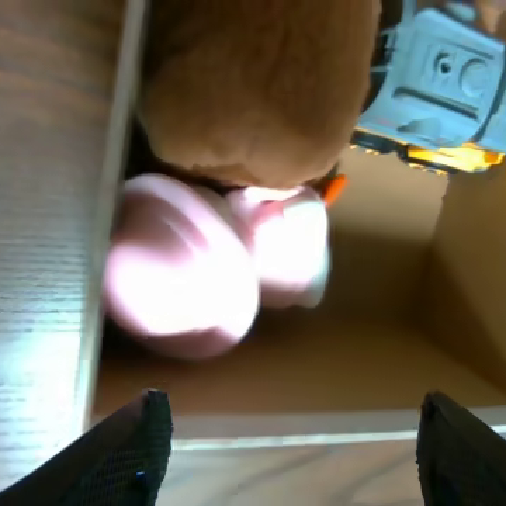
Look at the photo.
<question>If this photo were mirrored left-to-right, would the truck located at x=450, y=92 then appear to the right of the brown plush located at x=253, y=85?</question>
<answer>No</answer>
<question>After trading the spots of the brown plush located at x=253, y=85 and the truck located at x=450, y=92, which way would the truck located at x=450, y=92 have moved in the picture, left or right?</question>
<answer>Left</answer>
